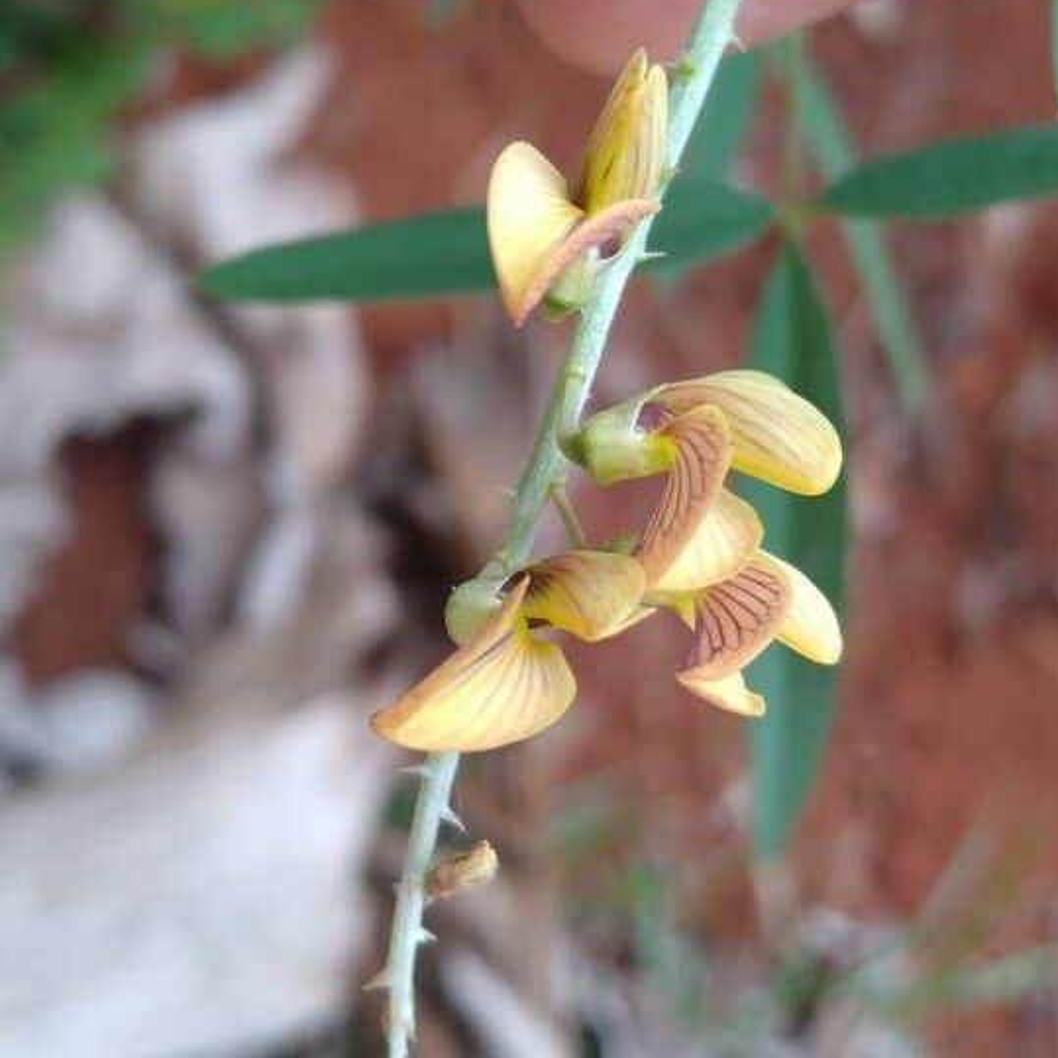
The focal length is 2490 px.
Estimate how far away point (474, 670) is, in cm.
13.5
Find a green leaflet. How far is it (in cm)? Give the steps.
Position in the image: (801, 546)
Opposite edges: (772, 852), (801, 258)
Size in pixels = √((801 - 772)² + (852 - 258)²) = 595 px
Actual size ≈ 5.0 cm
Depth = focal length · actual size / size in pixels = 2490 · 5.0 / 595 = 20.9 cm
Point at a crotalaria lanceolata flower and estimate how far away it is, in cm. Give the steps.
Position in the image: (583, 214)
Opposite edges: (503, 303), (666, 79)
Size in pixels = √((666 - 503)² + (303 - 79)²) = 277 px
Actual size ≈ 1.5 cm
Depth = focal length · actual size / size in pixels = 2490 · 1.5 / 277 = 13.5 cm
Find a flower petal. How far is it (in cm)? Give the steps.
Position in the image: (483, 691)
Opposite edges: (387, 739), (560, 650)
Size in pixels = √((560 - 387)² + (739 - 650)²) = 195 px
Actual size ≈ 1.0 cm
Depth = focal length · actual size / size in pixels = 2490 · 1.0 / 195 = 12.8 cm
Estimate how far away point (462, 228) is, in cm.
20.1
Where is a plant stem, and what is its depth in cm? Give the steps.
Position in the image: (413, 898)
Opposite edges: (389, 1055), (440, 752)
Size in pixels = √((440 - 389)² + (1055 - 752)²) = 307 px
Actual size ≈ 1.7 cm
Depth = focal length · actual size / size in pixels = 2490 · 1.7 / 307 = 13.8 cm
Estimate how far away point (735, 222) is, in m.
0.209
